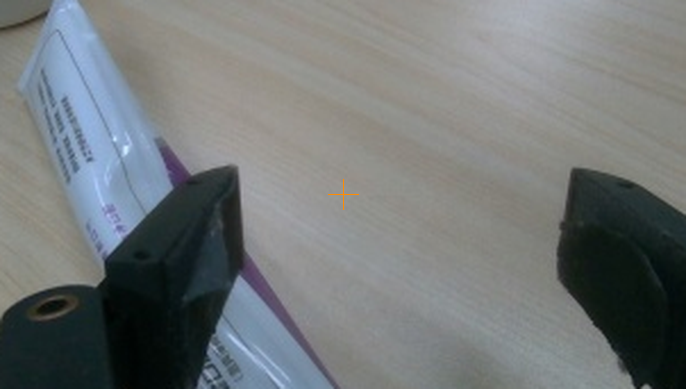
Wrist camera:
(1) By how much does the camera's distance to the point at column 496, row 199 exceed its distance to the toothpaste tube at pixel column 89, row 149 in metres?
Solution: Approximately 0.024 m.
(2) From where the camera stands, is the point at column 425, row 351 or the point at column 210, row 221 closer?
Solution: The point at column 210, row 221 is in front.
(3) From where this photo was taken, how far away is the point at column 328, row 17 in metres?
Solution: Approximately 0.211 m.
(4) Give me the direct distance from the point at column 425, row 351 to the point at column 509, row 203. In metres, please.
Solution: Approximately 0.057 m.
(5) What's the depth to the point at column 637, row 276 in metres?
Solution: Depth: 0.074 m.
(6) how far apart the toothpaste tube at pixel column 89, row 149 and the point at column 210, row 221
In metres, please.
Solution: It comes to 0.079 m.
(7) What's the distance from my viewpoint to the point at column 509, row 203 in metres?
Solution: Roughly 0.163 m.
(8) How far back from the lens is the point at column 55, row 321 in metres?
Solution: I'd say 0.063 m.
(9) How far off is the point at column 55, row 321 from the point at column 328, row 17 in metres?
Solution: approx 0.177 m
